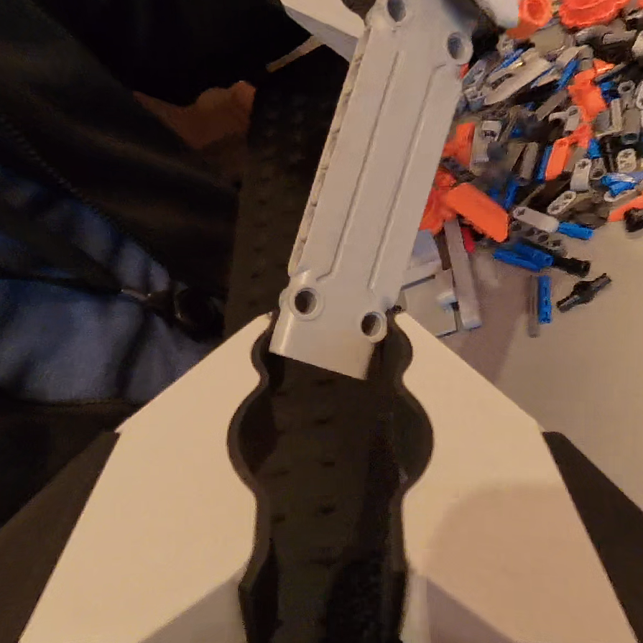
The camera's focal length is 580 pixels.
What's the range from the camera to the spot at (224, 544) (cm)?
7.2 cm
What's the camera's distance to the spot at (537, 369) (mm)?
248 mm
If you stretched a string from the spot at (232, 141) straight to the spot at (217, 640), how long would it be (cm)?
51.8 cm
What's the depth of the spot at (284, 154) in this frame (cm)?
40.3 cm
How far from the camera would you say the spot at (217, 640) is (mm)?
67 mm
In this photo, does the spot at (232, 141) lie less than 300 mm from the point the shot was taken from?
nope
